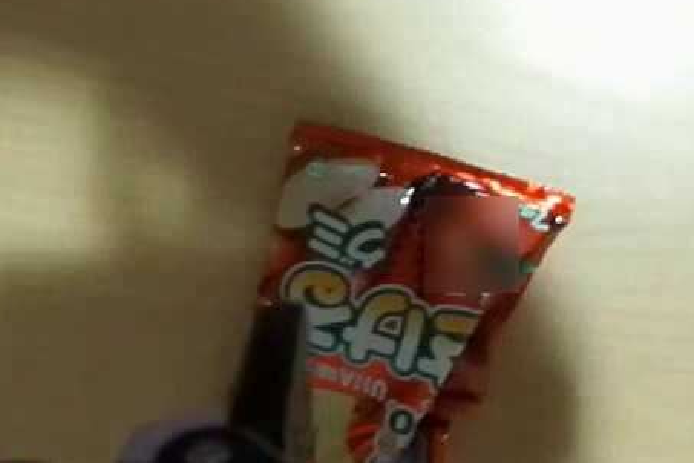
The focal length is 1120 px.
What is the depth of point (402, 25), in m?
0.40
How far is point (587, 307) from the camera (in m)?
0.41
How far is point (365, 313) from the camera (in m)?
0.40
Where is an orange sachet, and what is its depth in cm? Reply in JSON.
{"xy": [391, 330], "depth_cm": 40.2}
